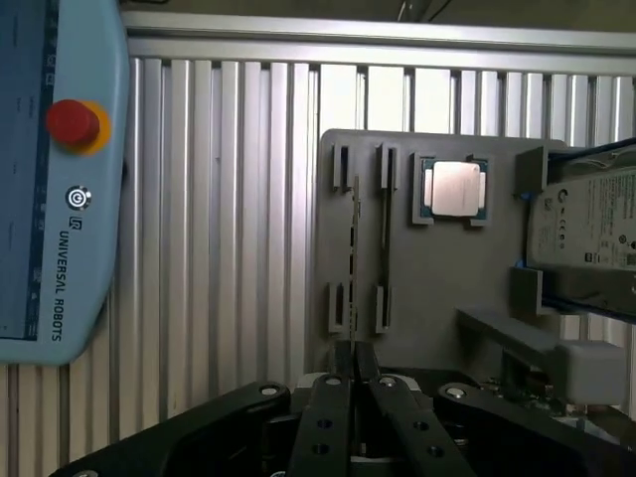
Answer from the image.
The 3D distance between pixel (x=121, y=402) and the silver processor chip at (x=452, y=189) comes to 317 mm.
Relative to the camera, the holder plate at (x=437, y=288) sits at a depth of 319 mm.
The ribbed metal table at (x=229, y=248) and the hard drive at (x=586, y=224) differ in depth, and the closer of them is the hard drive.
